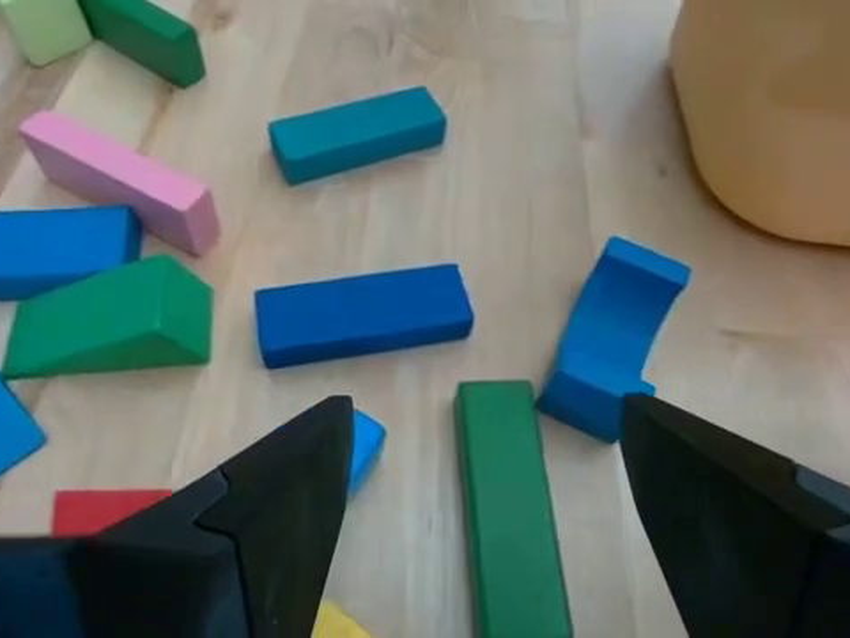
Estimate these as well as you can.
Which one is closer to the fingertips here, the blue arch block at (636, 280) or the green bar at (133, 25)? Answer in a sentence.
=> I'd say the blue arch block.
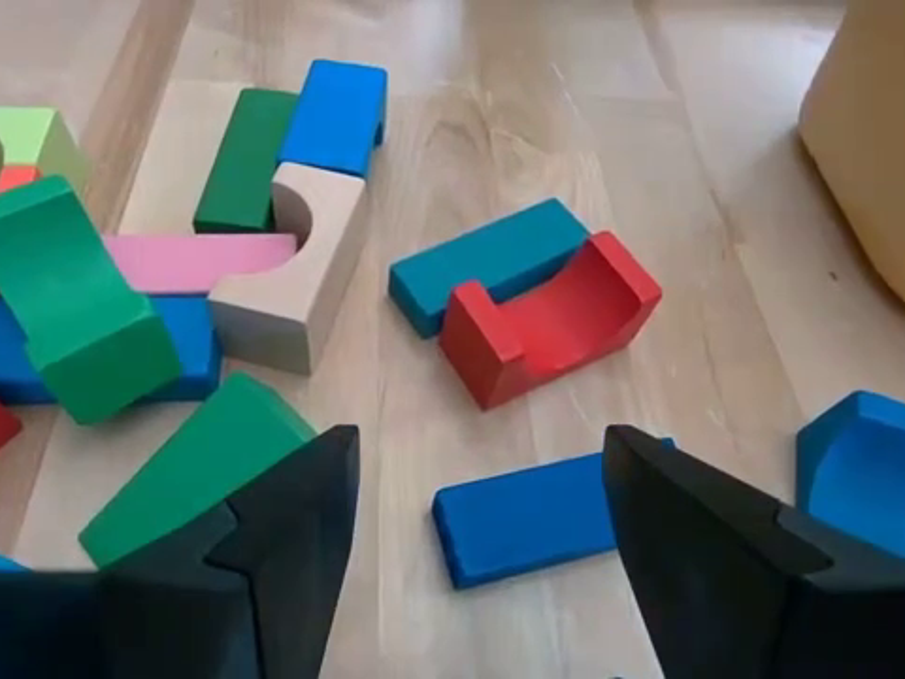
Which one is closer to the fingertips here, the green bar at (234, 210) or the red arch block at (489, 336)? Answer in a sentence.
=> I'd say the red arch block.
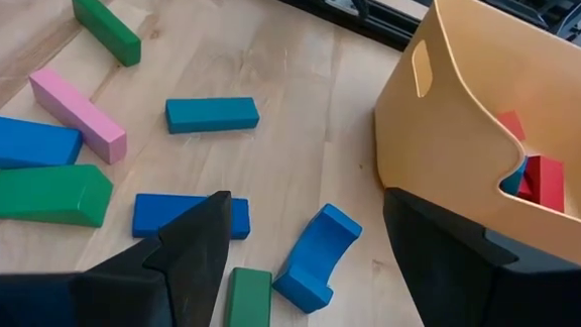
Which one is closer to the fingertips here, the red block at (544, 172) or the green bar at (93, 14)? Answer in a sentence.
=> I'd say the green bar.
